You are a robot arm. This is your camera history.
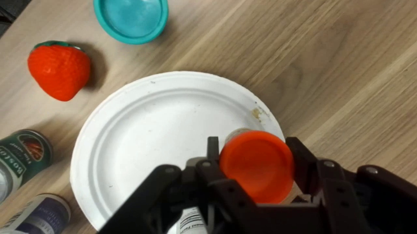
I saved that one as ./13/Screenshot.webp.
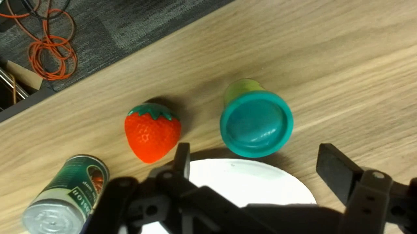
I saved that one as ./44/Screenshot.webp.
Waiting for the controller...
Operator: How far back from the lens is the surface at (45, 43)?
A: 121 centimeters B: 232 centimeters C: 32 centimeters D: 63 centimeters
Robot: A
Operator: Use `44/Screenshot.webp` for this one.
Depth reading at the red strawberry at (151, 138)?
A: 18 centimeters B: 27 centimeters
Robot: A
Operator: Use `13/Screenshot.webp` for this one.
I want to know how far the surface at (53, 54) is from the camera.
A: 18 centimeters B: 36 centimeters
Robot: A
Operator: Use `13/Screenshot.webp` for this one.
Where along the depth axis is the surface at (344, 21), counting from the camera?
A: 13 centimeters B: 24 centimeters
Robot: B
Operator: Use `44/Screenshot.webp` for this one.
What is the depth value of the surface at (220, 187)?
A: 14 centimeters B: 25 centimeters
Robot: B
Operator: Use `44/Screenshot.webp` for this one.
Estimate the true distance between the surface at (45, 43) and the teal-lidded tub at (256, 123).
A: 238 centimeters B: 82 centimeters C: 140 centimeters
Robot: C
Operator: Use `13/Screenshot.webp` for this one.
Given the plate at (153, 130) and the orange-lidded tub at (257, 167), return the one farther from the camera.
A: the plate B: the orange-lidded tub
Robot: A
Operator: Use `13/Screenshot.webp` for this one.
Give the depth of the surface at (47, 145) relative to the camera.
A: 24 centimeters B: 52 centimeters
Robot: A
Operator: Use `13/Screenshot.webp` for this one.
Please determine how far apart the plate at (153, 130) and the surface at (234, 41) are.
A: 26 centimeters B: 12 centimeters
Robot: B
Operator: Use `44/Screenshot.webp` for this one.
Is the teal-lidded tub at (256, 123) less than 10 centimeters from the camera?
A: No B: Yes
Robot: A
